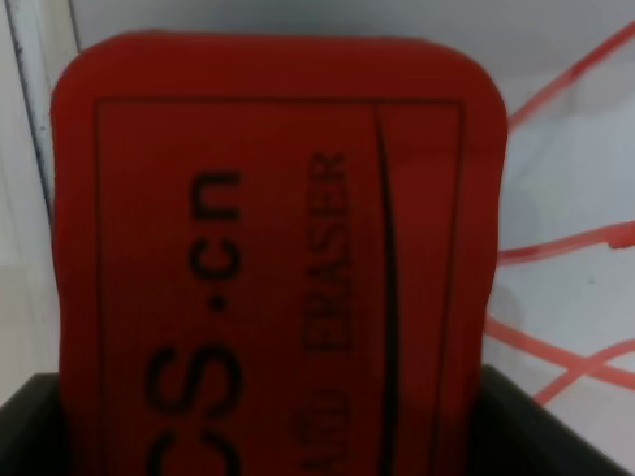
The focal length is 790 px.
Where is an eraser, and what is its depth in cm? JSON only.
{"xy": [273, 277], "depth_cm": 9.1}
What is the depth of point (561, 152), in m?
0.127
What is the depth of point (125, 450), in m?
0.094
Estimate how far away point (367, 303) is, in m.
0.092
